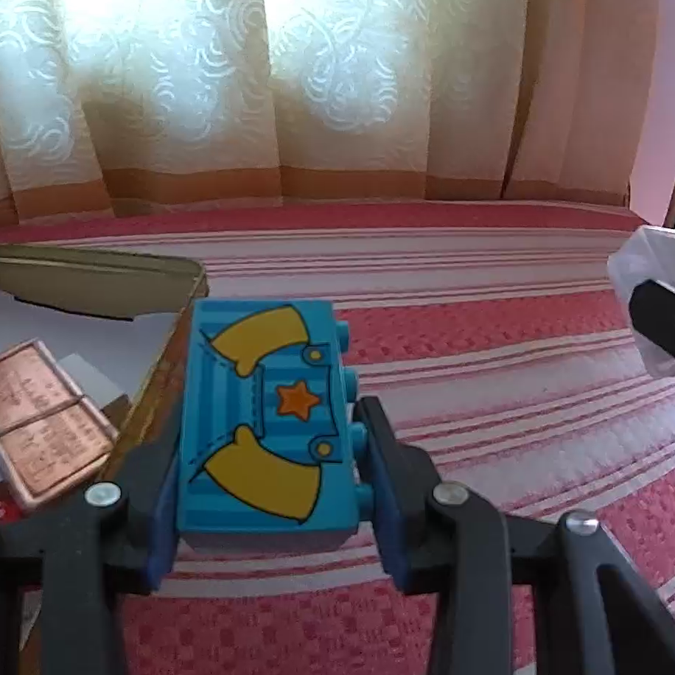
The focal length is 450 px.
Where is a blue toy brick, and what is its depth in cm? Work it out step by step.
Pixel: (266, 454)
Endpoints: (182, 424), (349, 426)
Size in pixels = sqrt((349 - 182)^2 + (426 - 424)^2) = 167 px
Actual size ≈ 3.7 cm
Distance from the camera = focal length * actual size / size in pixels = 450 * 3.7 / 167 = 10.0 cm
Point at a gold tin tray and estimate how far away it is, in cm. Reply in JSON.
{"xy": [77, 281], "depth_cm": 24.9}
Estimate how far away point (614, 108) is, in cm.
40.7
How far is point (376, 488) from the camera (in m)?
0.088
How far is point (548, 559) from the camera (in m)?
0.061
